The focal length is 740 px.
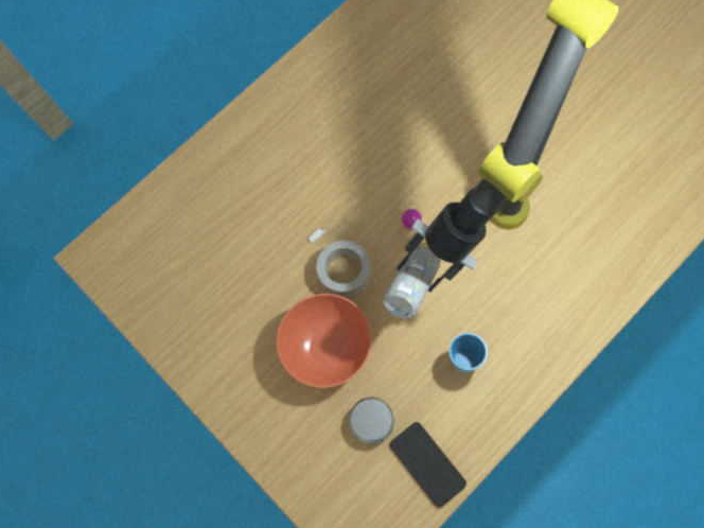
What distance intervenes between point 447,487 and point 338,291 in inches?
16.77

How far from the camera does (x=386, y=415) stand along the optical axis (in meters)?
1.394

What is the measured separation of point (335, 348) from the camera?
147.5cm

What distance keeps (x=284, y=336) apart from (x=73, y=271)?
49.8 cm

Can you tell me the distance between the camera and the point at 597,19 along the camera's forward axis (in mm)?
941

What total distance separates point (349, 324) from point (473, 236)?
15.36 inches

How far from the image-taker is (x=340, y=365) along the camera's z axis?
1461mm

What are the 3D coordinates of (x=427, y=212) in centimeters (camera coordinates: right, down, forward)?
(16.0, -10.8, 155.7)

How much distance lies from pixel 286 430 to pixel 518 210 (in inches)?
25.05

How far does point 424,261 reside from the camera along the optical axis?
131.8cm

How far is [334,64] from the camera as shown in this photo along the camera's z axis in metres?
1.694

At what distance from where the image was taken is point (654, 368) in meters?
2.283

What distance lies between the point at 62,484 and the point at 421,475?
1435 millimetres

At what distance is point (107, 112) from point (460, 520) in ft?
6.206

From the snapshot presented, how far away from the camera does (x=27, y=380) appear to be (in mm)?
2443

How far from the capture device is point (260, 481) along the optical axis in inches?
55.43

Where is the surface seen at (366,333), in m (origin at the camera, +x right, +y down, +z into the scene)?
(0.028, 0.135, 1.436)

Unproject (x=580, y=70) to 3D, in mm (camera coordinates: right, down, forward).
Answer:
(508, -430, 1635)
